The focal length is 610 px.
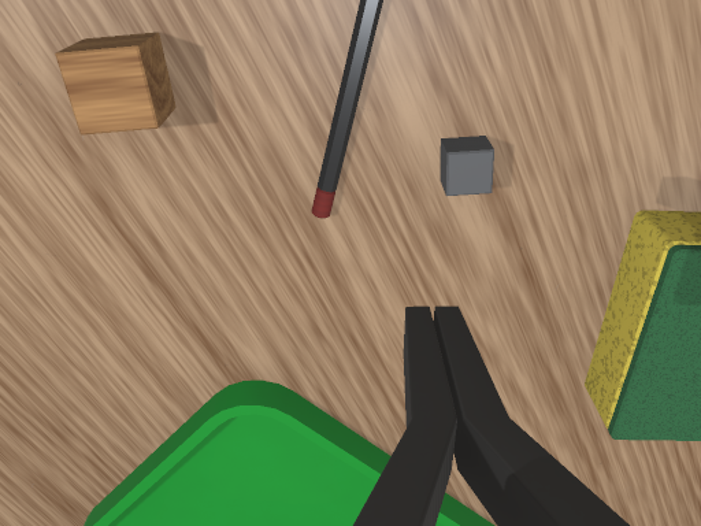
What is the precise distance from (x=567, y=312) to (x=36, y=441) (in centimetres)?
30.3

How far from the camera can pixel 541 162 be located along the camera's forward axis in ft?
0.882

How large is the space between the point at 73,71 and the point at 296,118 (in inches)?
3.40

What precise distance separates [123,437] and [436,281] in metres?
0.201

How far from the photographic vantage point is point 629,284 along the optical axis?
0.284 m

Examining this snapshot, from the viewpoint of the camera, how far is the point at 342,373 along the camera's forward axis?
1.073ft

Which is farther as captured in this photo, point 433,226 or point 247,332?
point 247,332

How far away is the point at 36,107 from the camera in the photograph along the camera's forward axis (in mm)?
253

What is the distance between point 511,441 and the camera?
0.077 m

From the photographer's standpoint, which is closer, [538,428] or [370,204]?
[370,204]

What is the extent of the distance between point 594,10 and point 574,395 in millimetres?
201

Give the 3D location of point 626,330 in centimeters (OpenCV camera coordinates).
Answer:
(13.0, 3.2, 28.5)

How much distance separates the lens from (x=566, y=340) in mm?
318

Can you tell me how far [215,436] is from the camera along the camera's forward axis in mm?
345

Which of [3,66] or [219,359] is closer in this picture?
[3,66]

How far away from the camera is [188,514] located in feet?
1.239

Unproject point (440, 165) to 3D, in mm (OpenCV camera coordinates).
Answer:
(40, -43, 269)
